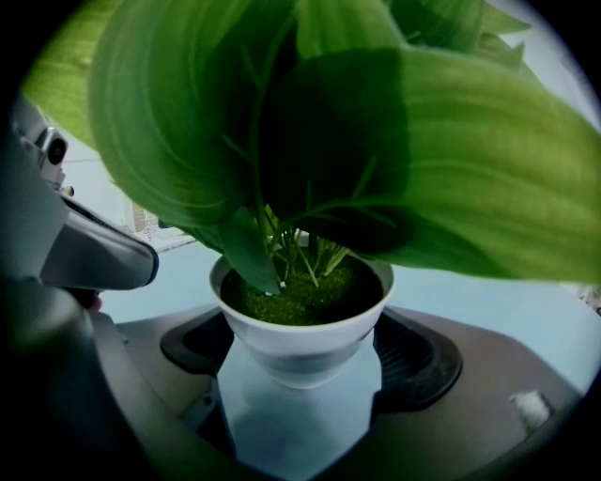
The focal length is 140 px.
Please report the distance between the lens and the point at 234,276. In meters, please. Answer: 0.105
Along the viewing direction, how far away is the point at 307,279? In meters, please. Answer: 0.106
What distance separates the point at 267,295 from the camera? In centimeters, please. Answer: 9.9
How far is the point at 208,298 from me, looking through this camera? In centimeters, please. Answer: 17.5
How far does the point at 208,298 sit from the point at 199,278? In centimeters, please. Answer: 7.2
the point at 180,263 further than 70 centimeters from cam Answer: no
